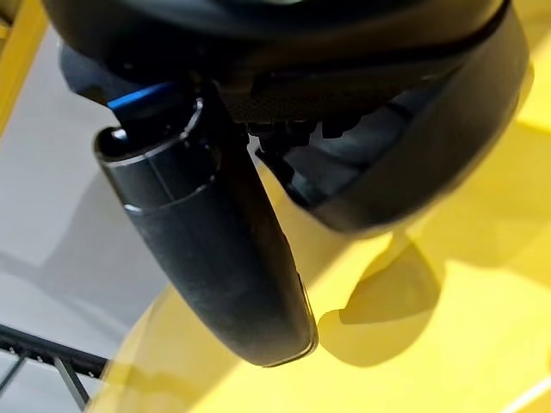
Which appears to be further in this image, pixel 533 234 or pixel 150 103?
pixel 533 234

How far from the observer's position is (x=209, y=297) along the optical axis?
67 millimetres

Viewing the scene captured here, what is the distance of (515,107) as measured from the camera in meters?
0.121

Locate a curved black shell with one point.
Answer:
(430, 164)

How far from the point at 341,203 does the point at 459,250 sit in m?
0.054

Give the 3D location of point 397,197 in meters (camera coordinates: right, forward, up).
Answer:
(0.062, 0.132, 0.008)

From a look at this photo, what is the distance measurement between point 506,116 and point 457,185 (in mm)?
35

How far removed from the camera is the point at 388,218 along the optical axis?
13.7 centimetres

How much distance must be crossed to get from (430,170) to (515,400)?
91 millimetres

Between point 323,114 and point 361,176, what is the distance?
7.0 centimetres

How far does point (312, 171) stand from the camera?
13.7 centimetres

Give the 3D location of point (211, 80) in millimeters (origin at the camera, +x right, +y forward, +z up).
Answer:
(-13, 55, 28)

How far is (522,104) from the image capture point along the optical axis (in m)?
0.121

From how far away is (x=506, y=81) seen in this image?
11.0 cm

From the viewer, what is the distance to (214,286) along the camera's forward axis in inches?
2.59

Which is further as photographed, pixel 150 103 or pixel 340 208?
pixel 340 208

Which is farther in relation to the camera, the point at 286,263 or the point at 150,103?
the point at 286,263

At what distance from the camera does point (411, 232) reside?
0.134 metres
